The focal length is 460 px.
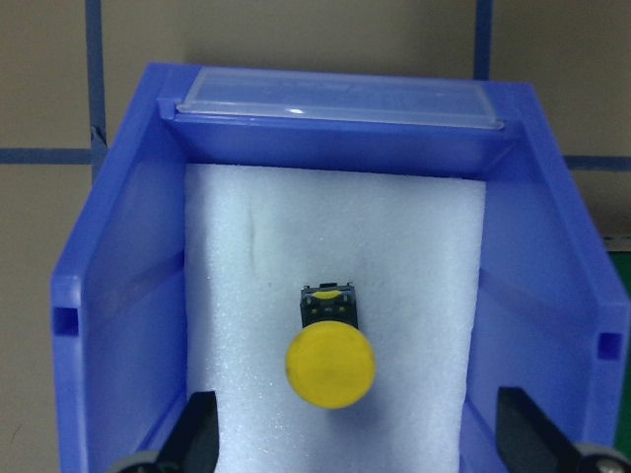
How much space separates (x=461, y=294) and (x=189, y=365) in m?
0.17

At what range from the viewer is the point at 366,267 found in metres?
0.27

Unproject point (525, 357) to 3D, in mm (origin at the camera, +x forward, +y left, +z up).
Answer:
(210, -95, -55)

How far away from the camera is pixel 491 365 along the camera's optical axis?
0.24 m

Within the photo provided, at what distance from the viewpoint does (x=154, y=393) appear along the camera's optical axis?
0.753 feet

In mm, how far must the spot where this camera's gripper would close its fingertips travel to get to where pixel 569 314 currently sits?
91

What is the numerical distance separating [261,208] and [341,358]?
0.350ft

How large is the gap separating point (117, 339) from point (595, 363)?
0.18m

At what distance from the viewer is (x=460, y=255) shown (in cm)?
26.6

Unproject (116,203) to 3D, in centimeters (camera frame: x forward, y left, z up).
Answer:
(18.2, 8.0, 1.4)

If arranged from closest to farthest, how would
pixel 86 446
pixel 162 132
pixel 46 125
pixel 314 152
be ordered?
pixel 86 446 < pixel 162 132 < pixel 314 152 < pixel 46 125

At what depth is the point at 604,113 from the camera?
0.943ft

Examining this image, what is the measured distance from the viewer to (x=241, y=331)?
0.27 meters

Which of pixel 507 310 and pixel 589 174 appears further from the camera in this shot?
pixel 589 174

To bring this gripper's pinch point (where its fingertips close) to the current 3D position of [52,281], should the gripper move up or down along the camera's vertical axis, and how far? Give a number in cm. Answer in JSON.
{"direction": "up", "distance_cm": 4.3}

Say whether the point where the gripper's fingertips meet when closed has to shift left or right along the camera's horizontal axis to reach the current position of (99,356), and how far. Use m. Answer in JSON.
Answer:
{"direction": "left", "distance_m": 0.095}

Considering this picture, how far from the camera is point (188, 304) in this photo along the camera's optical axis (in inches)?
10.49

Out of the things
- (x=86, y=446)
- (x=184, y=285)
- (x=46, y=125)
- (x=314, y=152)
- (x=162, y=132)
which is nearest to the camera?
(x=86, y=446)

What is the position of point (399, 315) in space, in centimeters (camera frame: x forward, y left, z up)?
(26.9, -4.8, -4.6)

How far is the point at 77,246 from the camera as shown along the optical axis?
166mm

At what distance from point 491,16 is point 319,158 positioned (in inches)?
5.61

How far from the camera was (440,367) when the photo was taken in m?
0.27

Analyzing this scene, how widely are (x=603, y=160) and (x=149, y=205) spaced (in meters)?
0.28

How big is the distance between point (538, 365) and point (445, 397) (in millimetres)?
90

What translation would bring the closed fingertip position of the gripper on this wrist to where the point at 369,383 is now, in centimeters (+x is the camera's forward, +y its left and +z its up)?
(3.2, -0.9, -0.4)

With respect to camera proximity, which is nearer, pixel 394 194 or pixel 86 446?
pixel 86 446

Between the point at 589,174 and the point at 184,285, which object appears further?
the point at 589,174
